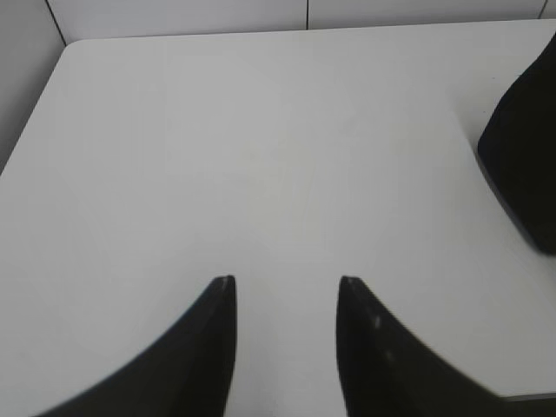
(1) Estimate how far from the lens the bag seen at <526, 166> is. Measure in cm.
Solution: 35.8 cm
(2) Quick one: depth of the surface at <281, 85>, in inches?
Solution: 20.4 in
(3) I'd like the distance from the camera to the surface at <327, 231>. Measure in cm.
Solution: 37.0 cm
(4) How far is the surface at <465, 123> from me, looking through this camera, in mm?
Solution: 462 mm
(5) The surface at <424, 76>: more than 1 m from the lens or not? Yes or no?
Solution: no
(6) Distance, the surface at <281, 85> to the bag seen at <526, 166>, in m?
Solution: 0.281 m
